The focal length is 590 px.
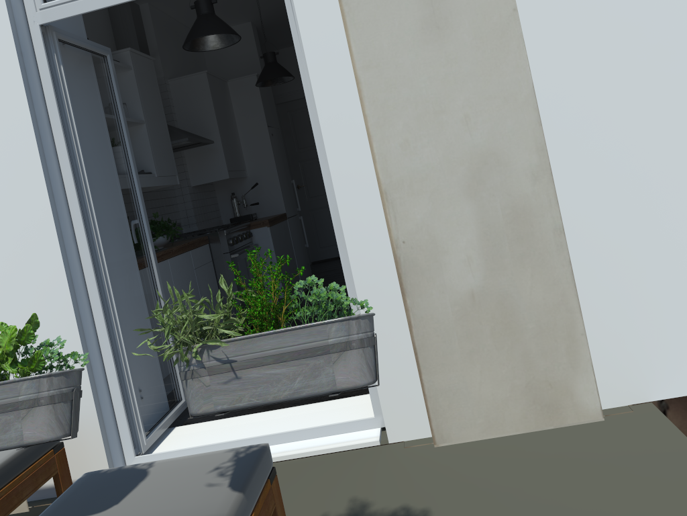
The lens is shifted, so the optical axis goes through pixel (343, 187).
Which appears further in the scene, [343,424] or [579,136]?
[343,424]

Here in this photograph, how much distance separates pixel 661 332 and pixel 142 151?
354cm

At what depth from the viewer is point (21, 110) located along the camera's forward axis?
252 cm

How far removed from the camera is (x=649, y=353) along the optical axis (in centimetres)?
227

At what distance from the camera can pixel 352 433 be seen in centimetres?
252

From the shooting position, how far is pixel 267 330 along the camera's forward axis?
1387 millimetres

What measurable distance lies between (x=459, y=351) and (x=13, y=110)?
2.10 metres

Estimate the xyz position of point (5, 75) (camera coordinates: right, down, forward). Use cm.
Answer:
(-145, -48, 253)

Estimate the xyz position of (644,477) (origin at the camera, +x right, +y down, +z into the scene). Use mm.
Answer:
(920, 885, 1806)

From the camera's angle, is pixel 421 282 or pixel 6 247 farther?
pixel 6 247

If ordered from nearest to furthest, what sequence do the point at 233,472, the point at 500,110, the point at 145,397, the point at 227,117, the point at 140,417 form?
the point at 233,472 → the point at 500,110 → the point at 140,417 → the point at 227,117 → the point at 145,397

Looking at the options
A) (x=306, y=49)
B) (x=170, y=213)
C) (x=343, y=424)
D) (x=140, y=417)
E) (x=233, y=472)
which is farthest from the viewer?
(x=170, y=213)

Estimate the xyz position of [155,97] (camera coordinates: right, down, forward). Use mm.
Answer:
(-1481, -707, 4665)

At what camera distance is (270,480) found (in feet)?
5.54

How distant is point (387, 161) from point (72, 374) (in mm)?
1287

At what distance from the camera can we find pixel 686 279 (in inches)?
88.2

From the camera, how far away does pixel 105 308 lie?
271 centimetres

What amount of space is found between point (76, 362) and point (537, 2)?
1984 millimetres

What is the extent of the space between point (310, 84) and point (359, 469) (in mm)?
1537

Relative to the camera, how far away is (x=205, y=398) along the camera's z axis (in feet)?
4.38

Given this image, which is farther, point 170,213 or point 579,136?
point 170,213

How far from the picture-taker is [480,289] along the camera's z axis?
224 cm

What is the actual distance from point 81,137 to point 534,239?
10010 mm
